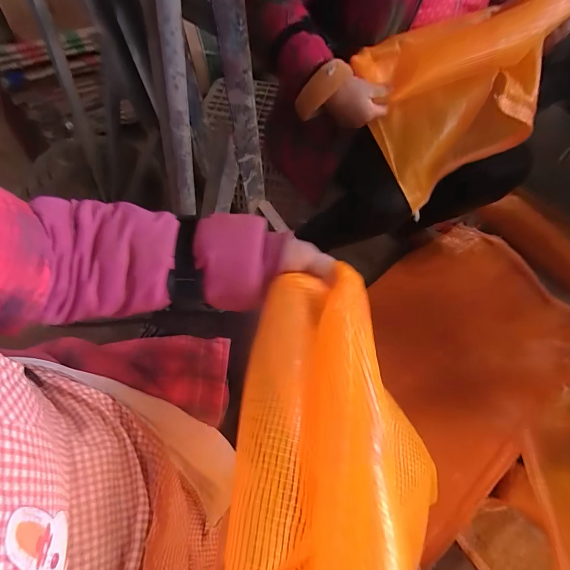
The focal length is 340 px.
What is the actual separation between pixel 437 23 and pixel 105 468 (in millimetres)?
879

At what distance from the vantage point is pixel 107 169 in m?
0.812

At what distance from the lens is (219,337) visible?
0.427 metres

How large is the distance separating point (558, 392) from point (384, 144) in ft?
2.134

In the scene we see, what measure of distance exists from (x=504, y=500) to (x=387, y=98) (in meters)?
0.813

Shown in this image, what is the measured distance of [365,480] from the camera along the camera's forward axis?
19.5 centimetres

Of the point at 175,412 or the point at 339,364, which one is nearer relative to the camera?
the point at 339,364

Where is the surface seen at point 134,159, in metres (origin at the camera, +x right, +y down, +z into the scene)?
(-0.477, -0.391, 1.051)

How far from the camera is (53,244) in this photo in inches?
11.00

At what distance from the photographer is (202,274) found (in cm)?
32.0

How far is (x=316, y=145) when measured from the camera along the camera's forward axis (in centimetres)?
76.0

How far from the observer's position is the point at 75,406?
0.314m

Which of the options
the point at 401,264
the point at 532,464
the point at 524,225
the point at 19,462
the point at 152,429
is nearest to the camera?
the point at 19,462

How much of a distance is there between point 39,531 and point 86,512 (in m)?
0.107

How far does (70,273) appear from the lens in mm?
291

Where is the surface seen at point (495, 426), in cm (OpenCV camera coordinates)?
(44.4, 30.5, 73.3)

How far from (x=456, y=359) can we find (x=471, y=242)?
389mm

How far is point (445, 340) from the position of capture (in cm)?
88.2

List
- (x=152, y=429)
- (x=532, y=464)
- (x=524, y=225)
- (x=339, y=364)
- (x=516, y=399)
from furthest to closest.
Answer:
(x=524, y=225), (x=516, y=399), (x=532, y=464), (x=152, y=429), (x=339, y=364)

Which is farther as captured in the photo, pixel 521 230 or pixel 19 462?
pixel 521 230

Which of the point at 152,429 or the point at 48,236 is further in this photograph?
the point at 152,429

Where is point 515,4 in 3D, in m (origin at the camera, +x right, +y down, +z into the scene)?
(0.430, -0.526, 0.685)

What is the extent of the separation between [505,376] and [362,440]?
0.794m
